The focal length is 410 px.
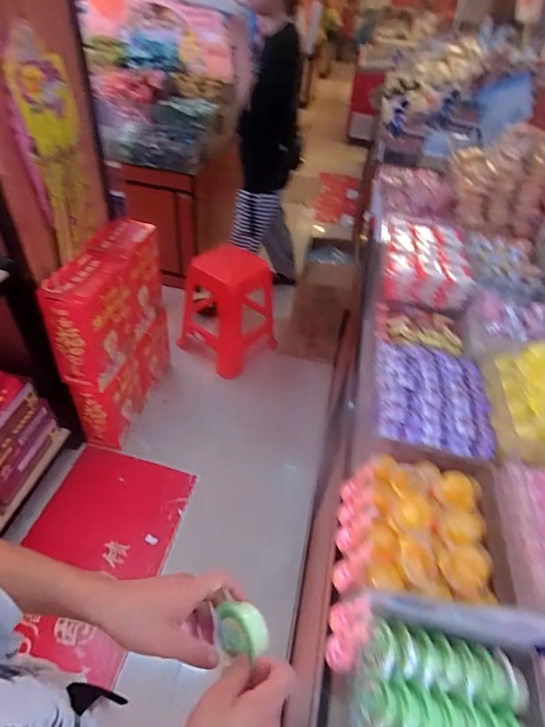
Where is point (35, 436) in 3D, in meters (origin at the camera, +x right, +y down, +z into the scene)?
(-0.795, 0.243, 1.383)

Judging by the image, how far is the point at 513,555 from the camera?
0.683m

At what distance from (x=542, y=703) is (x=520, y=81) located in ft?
8.991

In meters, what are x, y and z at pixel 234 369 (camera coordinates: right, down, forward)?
(-0.186, 0.030, 2.010)

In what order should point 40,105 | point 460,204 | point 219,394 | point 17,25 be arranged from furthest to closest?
point 219,394 → point 460,204 → point 40,105 → point 17,25

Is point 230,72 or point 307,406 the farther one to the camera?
point 230,72

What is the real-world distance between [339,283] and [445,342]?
2.907 ft

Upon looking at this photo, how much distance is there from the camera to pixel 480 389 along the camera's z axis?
941 millimetres

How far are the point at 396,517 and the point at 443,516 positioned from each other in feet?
0.288

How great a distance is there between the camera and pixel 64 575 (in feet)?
1.300

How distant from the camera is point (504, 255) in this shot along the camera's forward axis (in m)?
1.293

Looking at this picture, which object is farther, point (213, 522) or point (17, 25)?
point (213, 522)

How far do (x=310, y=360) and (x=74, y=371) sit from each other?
3.730 ft

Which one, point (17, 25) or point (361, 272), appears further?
point (361, 272)

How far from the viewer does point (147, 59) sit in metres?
2.118

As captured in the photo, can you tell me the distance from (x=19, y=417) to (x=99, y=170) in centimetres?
86.0

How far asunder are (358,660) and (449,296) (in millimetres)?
914

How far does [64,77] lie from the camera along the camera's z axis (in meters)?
1.106

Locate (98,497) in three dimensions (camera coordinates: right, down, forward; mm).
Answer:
(-638, 492, 1514)

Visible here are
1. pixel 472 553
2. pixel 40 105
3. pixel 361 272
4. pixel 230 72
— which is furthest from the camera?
pixel 230 72

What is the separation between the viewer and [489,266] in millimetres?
1322

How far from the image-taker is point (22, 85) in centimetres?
96.0

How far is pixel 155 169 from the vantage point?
2023 millimetres
